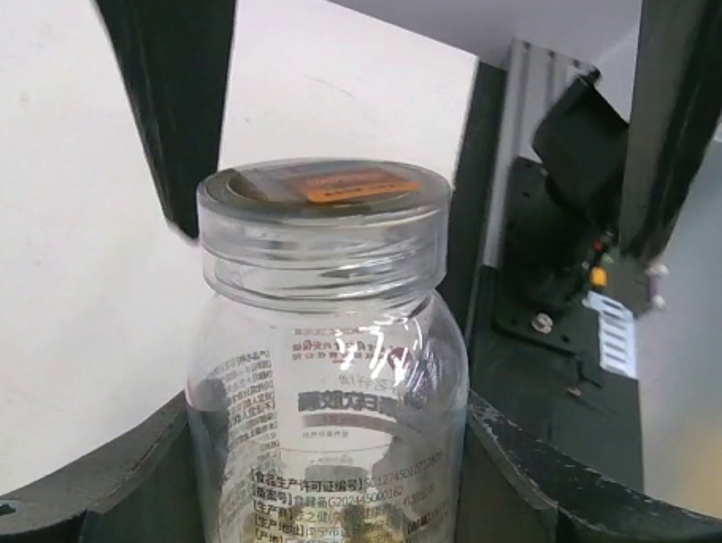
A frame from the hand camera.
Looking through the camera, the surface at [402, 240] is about 9.2 centimeters away.
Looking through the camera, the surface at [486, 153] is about 59.1 centimeters away.
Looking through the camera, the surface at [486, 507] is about 9.8 centimeters away.
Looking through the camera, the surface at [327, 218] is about 8.7 centimeters away.
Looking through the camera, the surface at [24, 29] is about 52.4 centimeters away.
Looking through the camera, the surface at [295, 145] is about 52.5 centimeters away.
